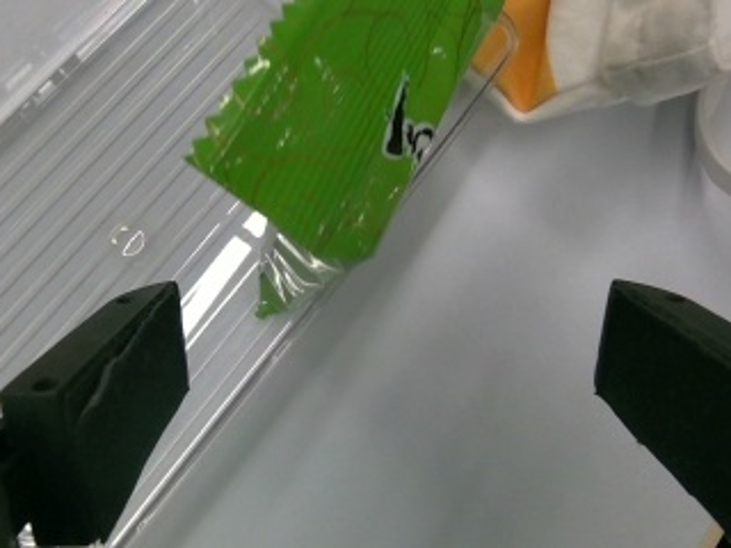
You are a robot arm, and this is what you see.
**Depth to the tray wall seen at (30, 229), please. No need to be exact.**
19 cm

**Seen from the camera, which is farther off, the packet seen at (350, 117) or the spot at (713, 55)?**
The spot at (713, 55)

**How far from the tray wall seen at (30, 229) is the spot at (713, 55)? No need to be exact.**
25 cm

